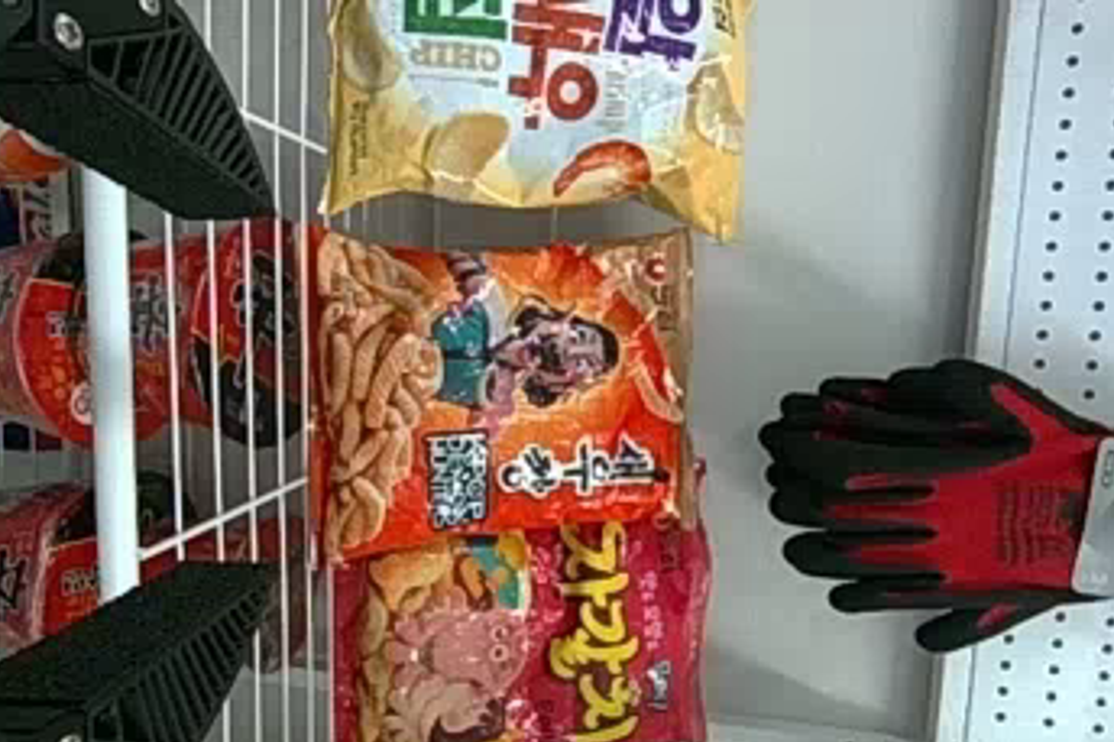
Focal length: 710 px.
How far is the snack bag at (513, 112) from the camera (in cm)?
38.0
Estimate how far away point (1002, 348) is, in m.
0.392
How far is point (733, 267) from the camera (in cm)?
43.7
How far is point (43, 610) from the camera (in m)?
0.394
